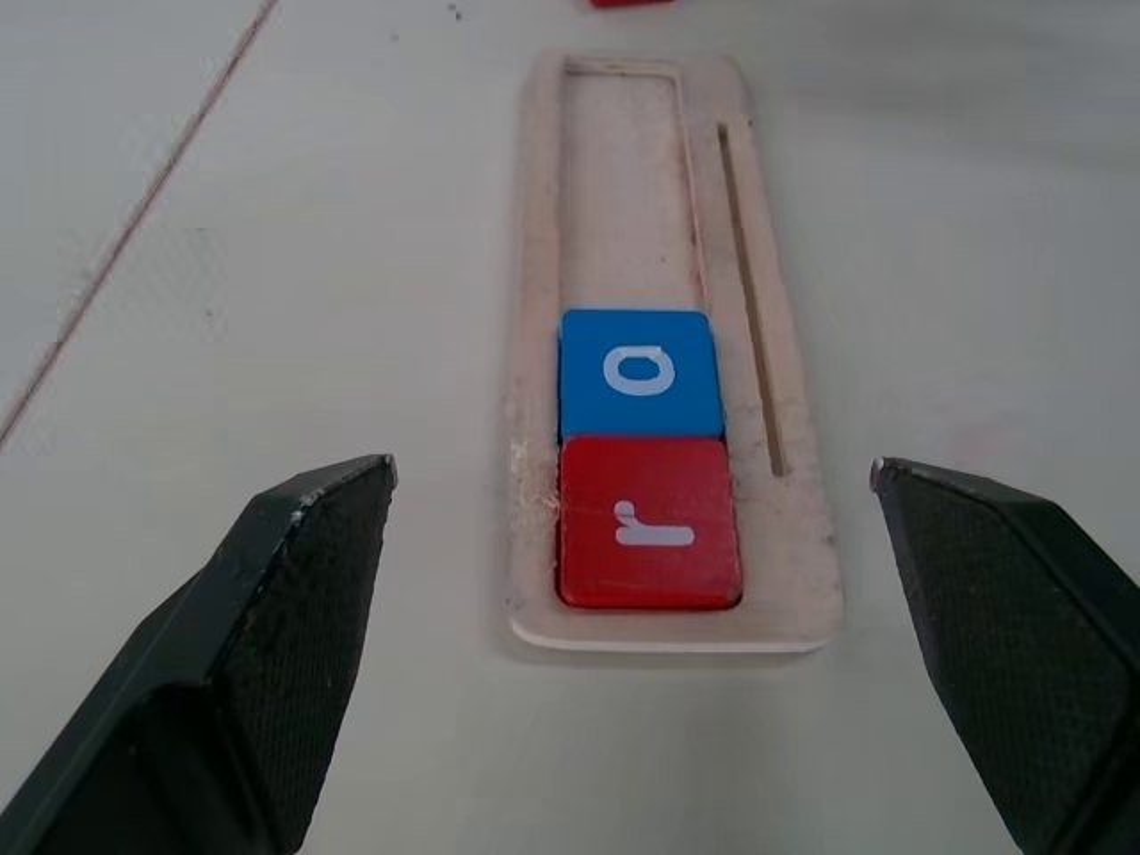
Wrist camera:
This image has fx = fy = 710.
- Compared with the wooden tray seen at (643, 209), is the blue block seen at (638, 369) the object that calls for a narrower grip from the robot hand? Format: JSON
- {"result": "yes"}
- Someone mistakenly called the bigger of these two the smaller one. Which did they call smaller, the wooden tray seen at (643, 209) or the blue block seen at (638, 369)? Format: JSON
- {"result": "the wooden tray"}
